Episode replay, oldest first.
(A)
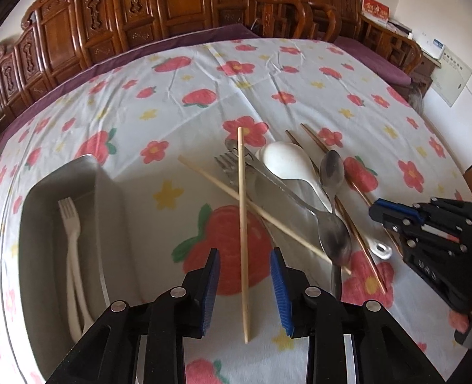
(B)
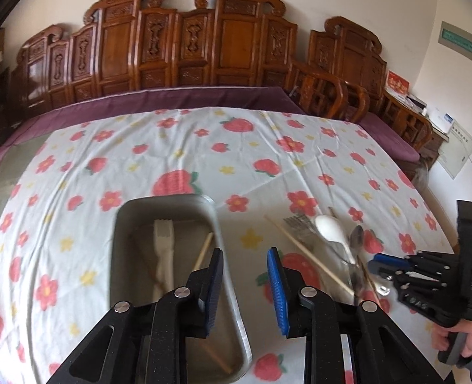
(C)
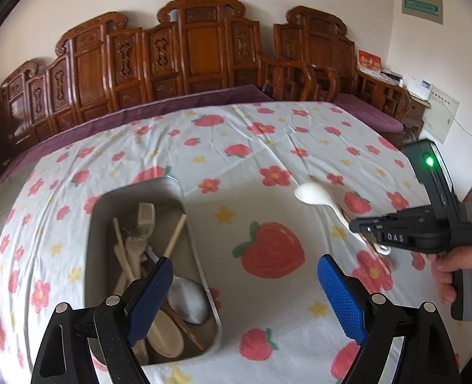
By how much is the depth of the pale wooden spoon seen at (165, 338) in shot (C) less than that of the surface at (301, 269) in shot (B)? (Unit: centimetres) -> 10cm.
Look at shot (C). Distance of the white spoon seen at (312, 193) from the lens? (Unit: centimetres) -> Roughly 27cm.
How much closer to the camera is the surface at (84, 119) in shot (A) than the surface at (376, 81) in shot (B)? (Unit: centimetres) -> 84cm.
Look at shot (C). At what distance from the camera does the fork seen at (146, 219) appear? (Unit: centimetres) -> Roughly 25cm.
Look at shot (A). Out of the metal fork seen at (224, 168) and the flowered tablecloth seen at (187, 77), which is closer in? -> The metal fork.
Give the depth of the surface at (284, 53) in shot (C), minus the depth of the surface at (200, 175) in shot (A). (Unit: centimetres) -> 88cm.
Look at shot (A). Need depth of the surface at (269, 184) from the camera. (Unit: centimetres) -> Roughly 20cm.
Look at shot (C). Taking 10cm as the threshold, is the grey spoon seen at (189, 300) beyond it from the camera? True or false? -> True.
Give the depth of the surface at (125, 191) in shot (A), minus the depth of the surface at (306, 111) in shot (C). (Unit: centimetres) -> -37cm.
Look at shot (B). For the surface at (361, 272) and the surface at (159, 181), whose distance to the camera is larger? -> The surface at (159, 181).
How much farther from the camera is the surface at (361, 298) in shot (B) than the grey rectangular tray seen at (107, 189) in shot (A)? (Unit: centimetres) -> 6cm.
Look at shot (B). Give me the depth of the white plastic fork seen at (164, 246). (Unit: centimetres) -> Roughly 24cm.
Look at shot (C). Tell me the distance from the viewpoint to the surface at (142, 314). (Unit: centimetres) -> Roughly 7cm.
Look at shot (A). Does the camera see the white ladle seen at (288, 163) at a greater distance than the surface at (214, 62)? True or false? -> False.
